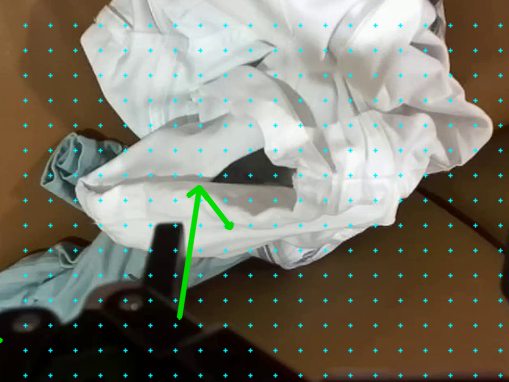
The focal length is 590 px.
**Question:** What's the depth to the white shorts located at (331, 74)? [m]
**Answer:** Approximately 0.390 m.

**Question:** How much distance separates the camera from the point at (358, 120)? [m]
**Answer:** 0.404 m or so.

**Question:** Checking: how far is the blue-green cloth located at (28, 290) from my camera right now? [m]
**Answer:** It's roughly 0.571 m from the lens.

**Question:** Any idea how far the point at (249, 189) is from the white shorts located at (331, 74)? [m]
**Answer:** About 0.096 m, straight-line.

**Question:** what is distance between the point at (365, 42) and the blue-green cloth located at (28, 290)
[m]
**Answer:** 0.403 m

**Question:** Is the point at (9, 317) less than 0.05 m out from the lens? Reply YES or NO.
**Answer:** NO.

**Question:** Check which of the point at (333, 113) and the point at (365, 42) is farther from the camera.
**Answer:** Probably the point at (333, 113).

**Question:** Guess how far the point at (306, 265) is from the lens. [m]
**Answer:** Roughly 0.711 m.

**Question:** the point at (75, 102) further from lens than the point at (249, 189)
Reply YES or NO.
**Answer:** YES.

